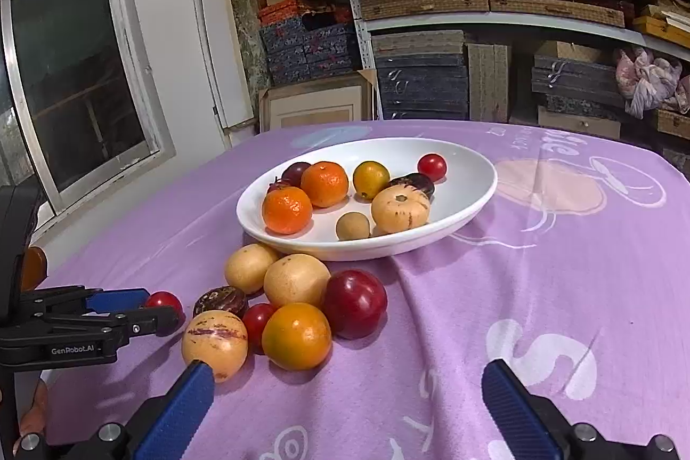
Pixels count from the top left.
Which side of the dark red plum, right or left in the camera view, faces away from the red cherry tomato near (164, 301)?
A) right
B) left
A) right
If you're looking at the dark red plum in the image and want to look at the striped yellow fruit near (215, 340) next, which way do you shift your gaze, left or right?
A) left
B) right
A) left
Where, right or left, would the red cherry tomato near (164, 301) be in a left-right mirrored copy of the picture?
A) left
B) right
B) right
